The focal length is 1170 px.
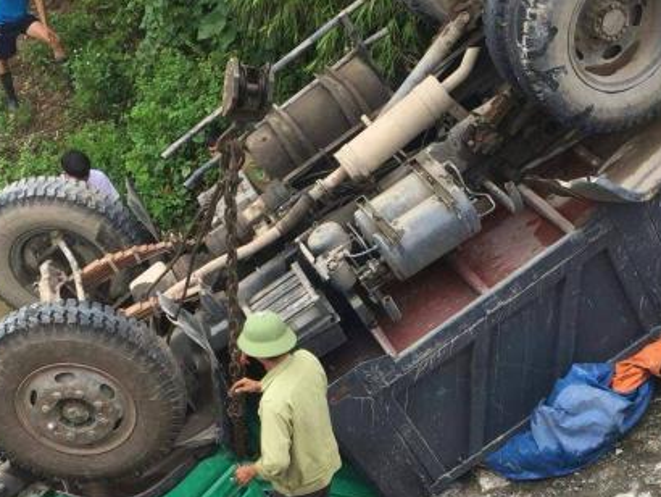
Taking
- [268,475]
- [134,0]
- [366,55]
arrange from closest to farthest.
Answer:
[268,475] < [366,55] < [134,0]

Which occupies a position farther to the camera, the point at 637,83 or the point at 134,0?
the point at 134,0

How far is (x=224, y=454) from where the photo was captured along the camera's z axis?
4.99 m

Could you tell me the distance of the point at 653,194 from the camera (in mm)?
4714

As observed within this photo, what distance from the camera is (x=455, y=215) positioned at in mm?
4761

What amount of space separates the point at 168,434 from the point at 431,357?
3.68ft

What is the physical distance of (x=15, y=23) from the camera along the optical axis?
893cm

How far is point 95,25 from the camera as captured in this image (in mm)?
9465

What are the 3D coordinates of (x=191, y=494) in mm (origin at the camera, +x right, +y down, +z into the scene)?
(-587, 1038, 4994)

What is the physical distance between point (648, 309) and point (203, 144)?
13.0 ft

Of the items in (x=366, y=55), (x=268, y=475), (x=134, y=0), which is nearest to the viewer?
(x=268, y=475)

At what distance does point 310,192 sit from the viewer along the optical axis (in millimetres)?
5210

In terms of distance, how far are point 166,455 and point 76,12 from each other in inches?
221

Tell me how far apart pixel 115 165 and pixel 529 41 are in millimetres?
4447

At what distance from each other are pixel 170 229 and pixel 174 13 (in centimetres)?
194

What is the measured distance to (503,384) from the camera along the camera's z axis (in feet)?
16.6

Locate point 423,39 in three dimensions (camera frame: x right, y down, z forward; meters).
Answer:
(0.56, -1.25, 7.01)

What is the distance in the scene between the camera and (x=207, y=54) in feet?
28.5

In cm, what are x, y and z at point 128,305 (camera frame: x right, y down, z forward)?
(-97, 28, 571)

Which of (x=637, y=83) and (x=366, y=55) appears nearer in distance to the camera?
(x=637, y=83)

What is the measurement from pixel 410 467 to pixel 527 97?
1.66m

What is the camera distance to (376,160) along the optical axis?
16.8 feet

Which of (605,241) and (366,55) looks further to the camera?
(366,55)
